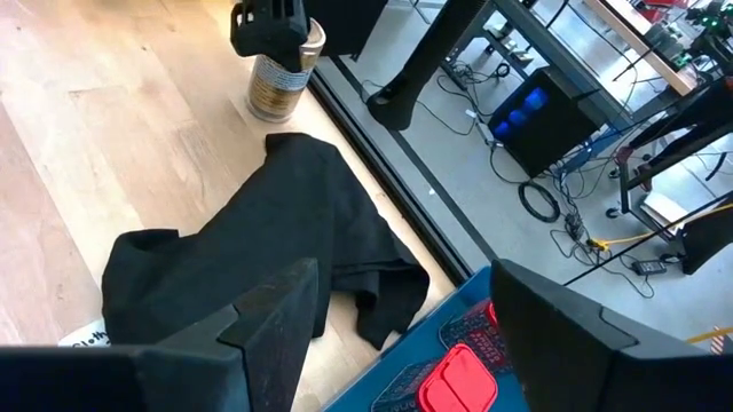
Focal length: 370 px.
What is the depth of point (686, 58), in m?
2.059
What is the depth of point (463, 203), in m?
1.931
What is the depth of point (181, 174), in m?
0.350
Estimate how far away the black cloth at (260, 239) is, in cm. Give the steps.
Physical size: about 24.2 cm
Opposite edges: (119, 237), (399, 242)
Size in pixels = sqrt((399 - 119)^2 + (242 - 237)^2) = 280 px
Distance = focal length * physical size / size in pixels = 370 * 24.2 / 280 = 32.0 cm
